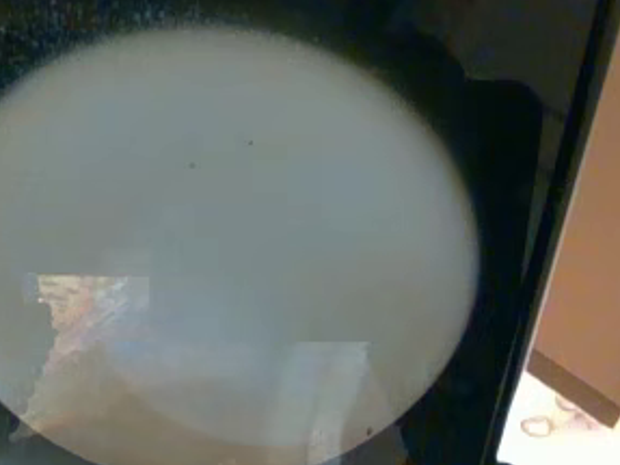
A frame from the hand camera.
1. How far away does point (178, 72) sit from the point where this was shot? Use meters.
0.069 m
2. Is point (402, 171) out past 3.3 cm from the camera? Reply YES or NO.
YES
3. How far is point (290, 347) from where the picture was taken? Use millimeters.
85 mm
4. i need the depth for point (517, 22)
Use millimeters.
69 mm
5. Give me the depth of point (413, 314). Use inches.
3.3 in
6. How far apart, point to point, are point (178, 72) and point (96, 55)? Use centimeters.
0.8 cm
